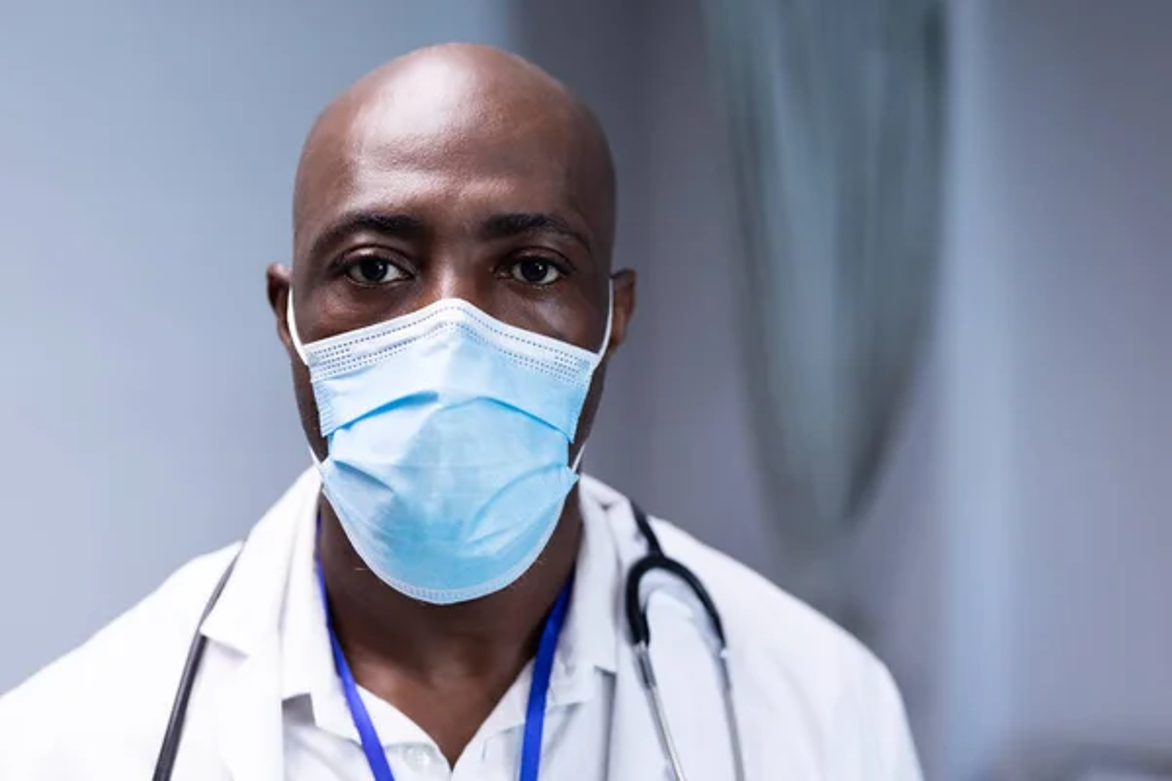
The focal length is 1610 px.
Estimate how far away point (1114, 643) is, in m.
0.822
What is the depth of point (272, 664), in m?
0.721
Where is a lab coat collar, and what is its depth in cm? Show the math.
Position in the image: (299, 664)
Opposite edges: (206, 633), (620, 590)
Span in the image = sqrt((620 - 206)^2 + (633 - 590)^2) = 416 px
Real span: about 19.3 cm
Distance from the camera = focal length * real span / span in the image = 1610 * 19.3 / 416 = 74.7 cm
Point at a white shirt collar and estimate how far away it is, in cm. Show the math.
Position in the image: (569, 657)
Opposite edges: (284, 649), (616, 614)
Span in the image = sqrt((616 - 284)^2 + (649 - 614)^2) = 334 px
Real span: about 15.5 cm
Distance from the camera = focal length * real span / span in the image = 1610 * 15.5 / 334 = 74.7 cm
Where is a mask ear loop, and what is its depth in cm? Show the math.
Position in the image: (600, 354)
Opposite edges: (577, 471), (614, 282)
Span in the image = sqrt((614 - 577)^2 + (471 - 282)^2) = 193 px
Real span: about 9.0 cm
Distance from the camera = focal length * real span / span in the image = 1610 * 9.0 / 193 = 75.1 cm
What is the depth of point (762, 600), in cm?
81.7
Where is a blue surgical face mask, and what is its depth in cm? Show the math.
Position in the image: (446, 446)
Opposite edges: (430, 305), (469, 598)
Span in the image = sqrt((469 - 430)^2 + (598 - 305)^2) = 296 px
Real span: about 12.4 cm
Distance from the camera = focal length * real span / span in the image = 1610 * 12.4 / 296 = 67.4 cm
